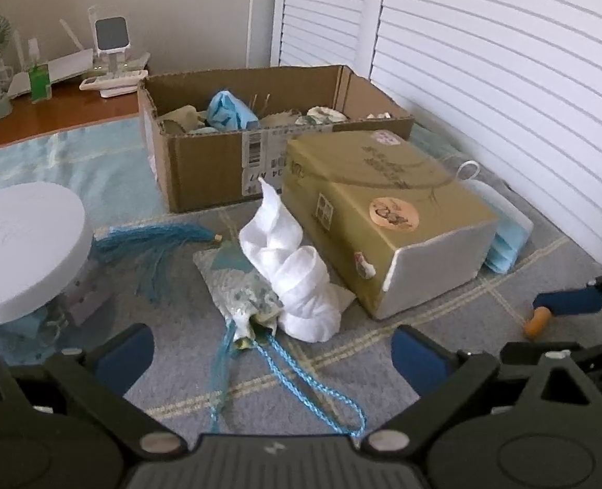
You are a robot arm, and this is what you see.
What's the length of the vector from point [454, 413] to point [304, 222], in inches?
8.8 in
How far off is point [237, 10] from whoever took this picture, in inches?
34.0 in
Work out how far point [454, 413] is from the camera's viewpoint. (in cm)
6.9 cm
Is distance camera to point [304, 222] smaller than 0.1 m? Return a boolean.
false
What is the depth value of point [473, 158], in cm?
44.7 cm
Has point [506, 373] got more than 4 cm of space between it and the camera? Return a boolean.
true
